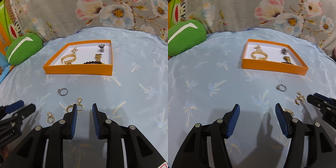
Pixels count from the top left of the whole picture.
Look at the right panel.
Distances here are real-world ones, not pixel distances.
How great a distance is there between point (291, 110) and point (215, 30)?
0.64 meters

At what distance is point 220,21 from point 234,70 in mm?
460

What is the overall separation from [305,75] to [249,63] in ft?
0.64

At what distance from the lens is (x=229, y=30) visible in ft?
1.50

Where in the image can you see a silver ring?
[281,88]

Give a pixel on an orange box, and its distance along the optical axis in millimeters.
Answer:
(274,66), 210 millimeters

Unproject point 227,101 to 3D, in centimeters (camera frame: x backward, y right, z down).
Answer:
(-14.6, -4.7, 3.4)

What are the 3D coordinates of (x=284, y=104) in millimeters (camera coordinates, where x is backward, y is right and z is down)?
(-149, 67, 43)

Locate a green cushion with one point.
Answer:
(183, 37)

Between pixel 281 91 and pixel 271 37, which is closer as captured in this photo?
pixel 281 91

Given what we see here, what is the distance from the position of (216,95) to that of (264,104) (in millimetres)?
98

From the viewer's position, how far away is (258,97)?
159mm

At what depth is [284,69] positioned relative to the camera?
0.22m

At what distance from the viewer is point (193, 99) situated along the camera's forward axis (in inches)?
5.42

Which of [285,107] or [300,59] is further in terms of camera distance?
[300,59]

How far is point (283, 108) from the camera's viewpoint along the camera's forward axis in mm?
143

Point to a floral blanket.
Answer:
(270, 15)

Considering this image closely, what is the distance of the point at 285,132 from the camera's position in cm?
6.3

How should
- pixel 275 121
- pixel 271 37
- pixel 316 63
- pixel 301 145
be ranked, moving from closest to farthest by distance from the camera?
pixel 301 145
pixel 275 121
pixel 316 63
pixel 271 37

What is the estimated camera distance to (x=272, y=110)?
0.14m

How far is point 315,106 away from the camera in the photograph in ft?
0.47
